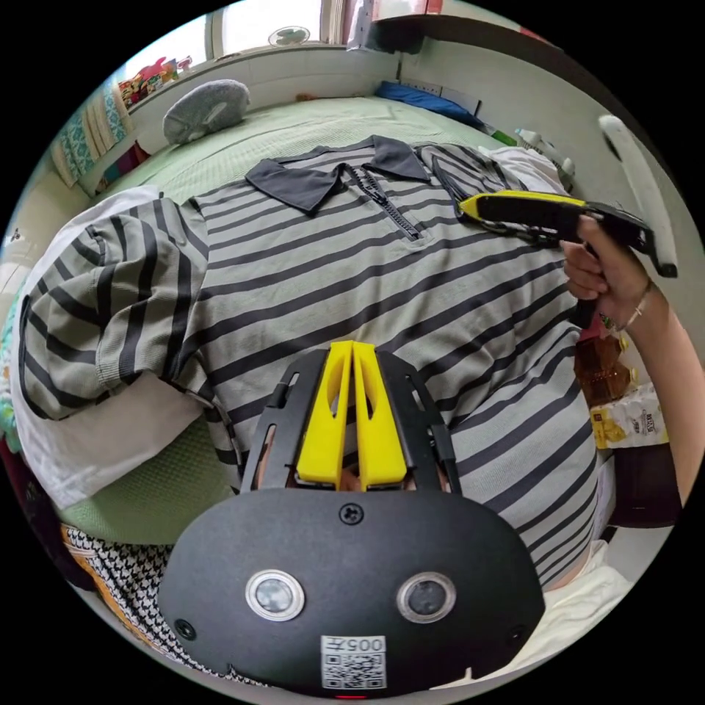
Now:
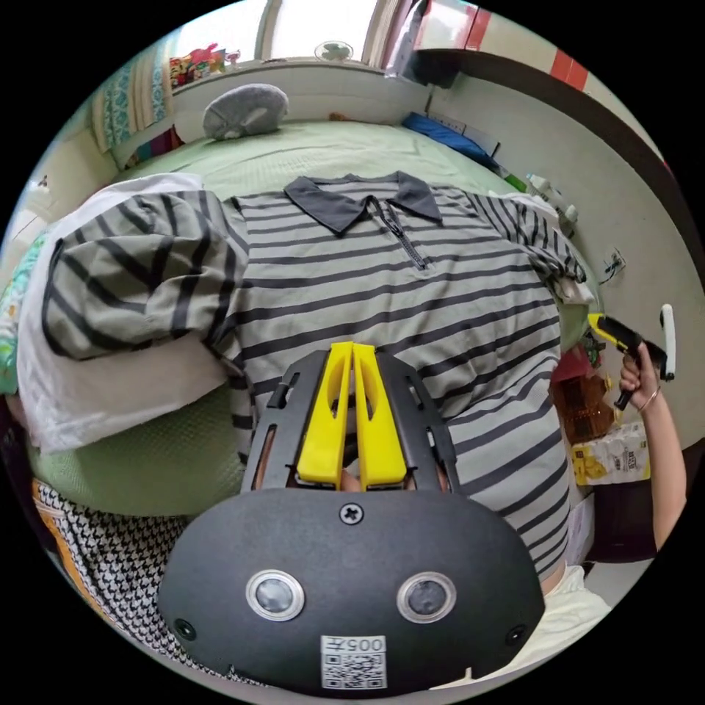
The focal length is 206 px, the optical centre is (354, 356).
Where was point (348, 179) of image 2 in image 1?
[317, 152]
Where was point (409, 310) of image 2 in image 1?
[404, 294]
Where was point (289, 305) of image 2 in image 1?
[259, 308]
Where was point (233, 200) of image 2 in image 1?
[192, 201]
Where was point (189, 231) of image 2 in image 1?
[134, 251]
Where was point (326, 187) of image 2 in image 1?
[292, 165]
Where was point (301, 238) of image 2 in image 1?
[267, 226]
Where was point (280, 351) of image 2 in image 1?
[256, 368]
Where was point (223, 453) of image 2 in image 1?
[217, 486]
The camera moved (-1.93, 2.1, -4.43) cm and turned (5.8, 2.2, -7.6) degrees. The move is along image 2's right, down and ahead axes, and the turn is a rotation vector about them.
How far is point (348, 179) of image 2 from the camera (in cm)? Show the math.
Match in image 1: (317, 152)
Lens distortion: too large to triangulate
Depth: about 35.5 cm
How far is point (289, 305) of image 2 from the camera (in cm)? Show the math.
Match in image 1: (259, 308)
Lens distortion: too large to triangulate
Depth: about 23.3 cm
